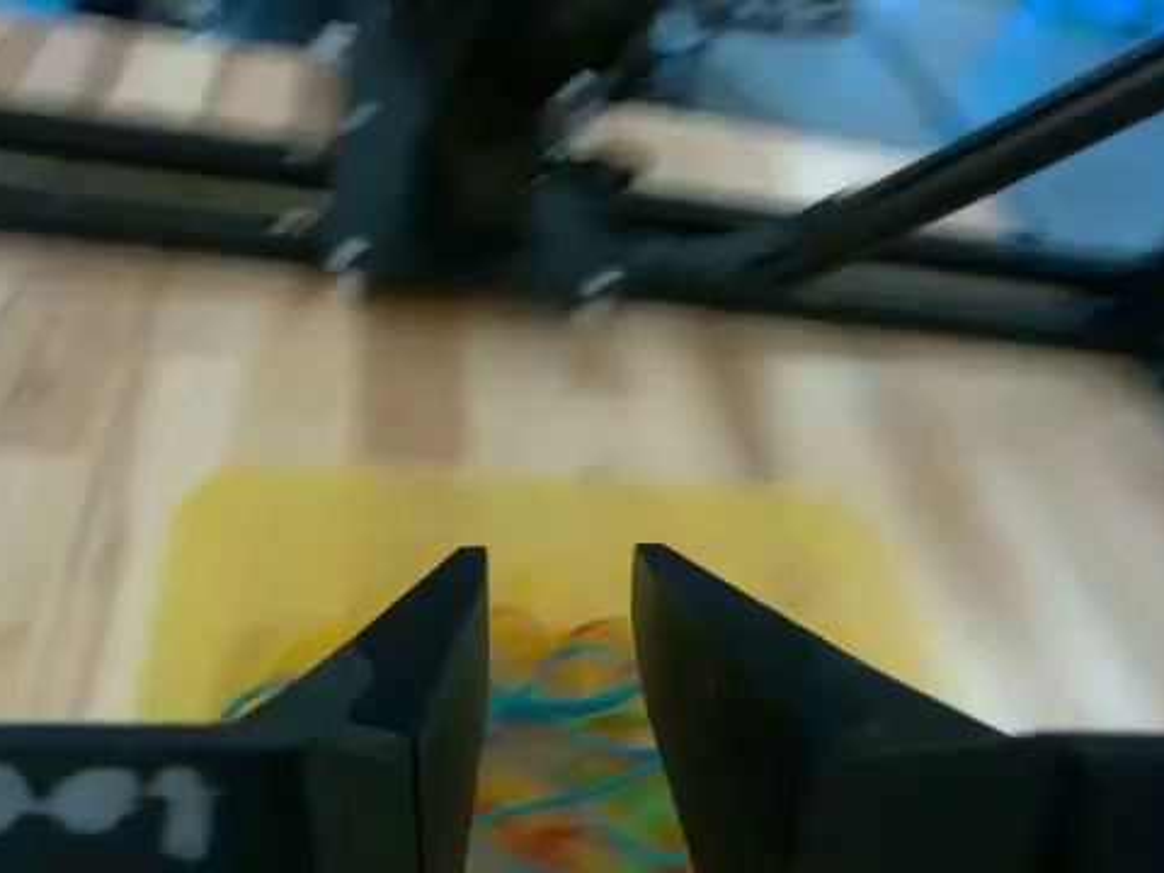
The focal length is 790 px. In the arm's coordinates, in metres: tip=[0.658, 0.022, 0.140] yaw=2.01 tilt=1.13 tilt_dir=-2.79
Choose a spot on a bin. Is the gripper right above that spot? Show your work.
Bin: pixel (275, 583)
Where the gripper would land: below the image
Error right in the image ≈ -0.059 m
Error up in the image ≈ 0.076 m
Image right, in the arm's axes = (cos(yaw), sin(yaw)) = (cos(2.01), sin(2.01)) = (-0.425, 0.905)
Image up, in the arm's axes = (-sin(yaw), cos(yaw)) = (-0.905, -0.425)
Move = error right · image right + error up · image up = -0.059 · (-0.425, 0.905) + 0.076 · (-0.905, -0.425) = (-0.044, -0.086) m
New position = tip + move = (0.658, 0.022) + (-0.044, -0.086) = (0.614, -0.064) m
Distance to move = √((-0.044)² + (-0.086)²) = 0.097 m
Lined up (within 0.02 m)? 0.097 ≥ 0.02, so no
